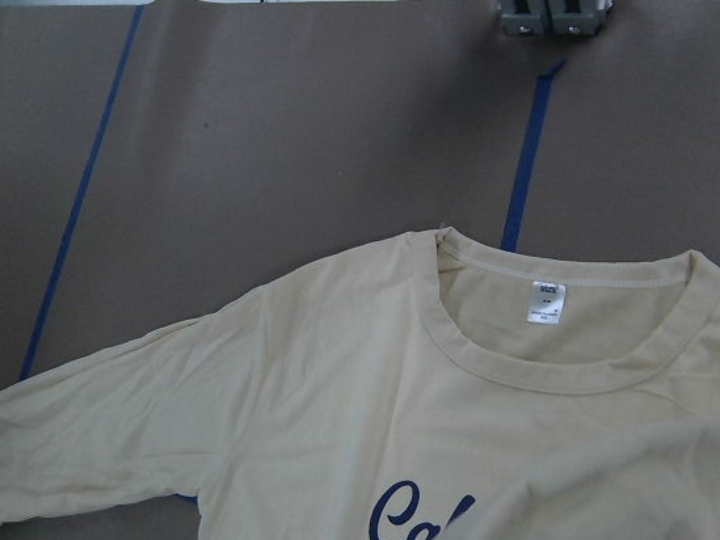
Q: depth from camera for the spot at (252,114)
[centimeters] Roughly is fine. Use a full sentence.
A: In this image, the depth of the spot at (252,114) is roughly 50 centimeters.
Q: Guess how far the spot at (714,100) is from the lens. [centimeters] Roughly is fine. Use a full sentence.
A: The spot at (714,100) lies at roughly 36 centimeters from the camera.
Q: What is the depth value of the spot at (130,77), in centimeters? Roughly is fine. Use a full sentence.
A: Looking through the camera, the spot at (130,77) is about 57 centimeters away.
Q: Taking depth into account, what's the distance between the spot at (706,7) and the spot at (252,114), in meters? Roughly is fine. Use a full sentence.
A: A straight line from the spot at (706,7) to the spot at (252,114) would be 0.34 meters long.
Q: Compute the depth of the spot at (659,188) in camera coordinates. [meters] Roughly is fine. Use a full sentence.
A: From where the picture was taken, the spot at (659,188) is about 0.36 meters away.
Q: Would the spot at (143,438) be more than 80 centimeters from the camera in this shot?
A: No
